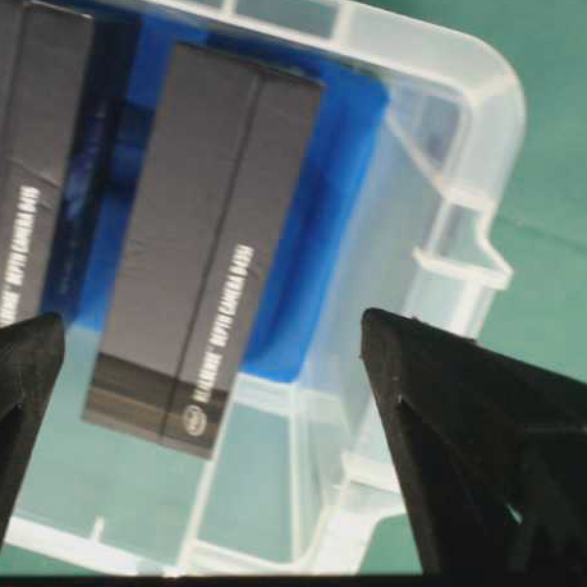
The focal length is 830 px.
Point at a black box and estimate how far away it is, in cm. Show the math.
Position in the image: (235, 117)
Endpoints: (147, 438), (251, 62)
Span in pixels = sqrt((251 - 147)**2 + (438 - 62)**2) = 390 px
Physical span ~ 14.1 cm
Depth = focal length * physical span / span in pixels = 830 * 14.1 / 390 = 30.0 cm
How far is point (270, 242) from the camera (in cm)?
28.9
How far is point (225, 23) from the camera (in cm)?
22.6
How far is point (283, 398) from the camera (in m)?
0.394
